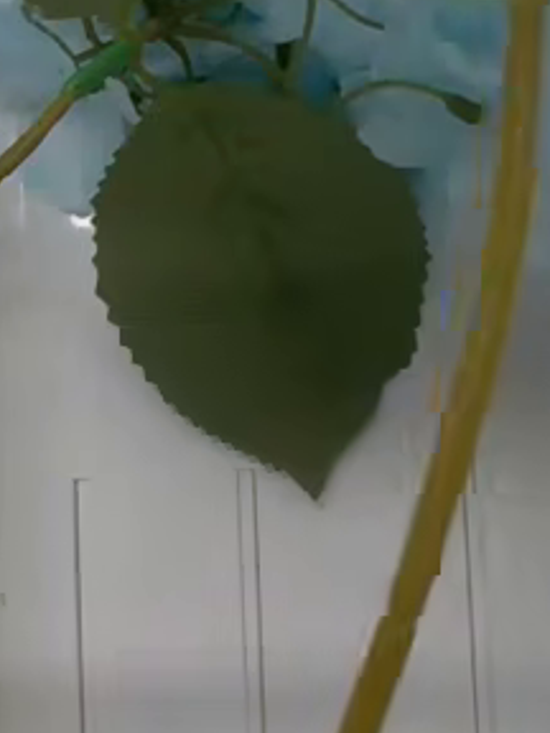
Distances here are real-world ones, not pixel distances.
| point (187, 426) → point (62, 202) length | 7.1 cm |
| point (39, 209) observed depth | 30.1 cm |
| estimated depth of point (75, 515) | 28.0 cm |
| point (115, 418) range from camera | 28.5 cm |
